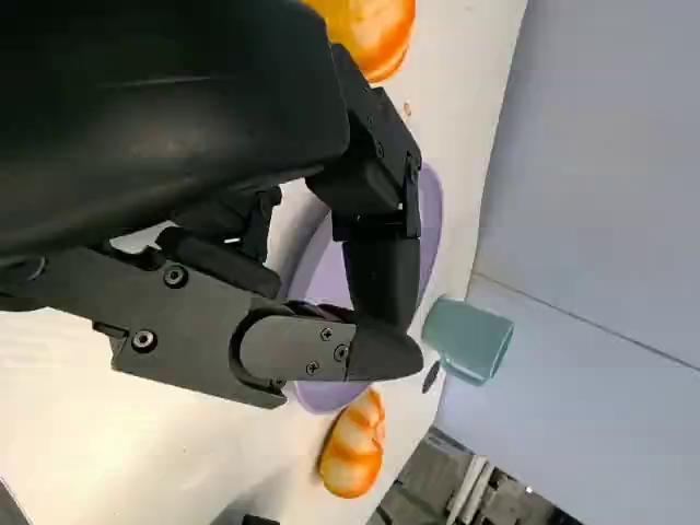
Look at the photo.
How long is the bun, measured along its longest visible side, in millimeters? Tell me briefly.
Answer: I'd say 107 millimetres.
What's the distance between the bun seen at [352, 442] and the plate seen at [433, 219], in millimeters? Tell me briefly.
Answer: It comes to 221 millimetres.
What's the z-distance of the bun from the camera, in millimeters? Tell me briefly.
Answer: Around 405 millimetres.
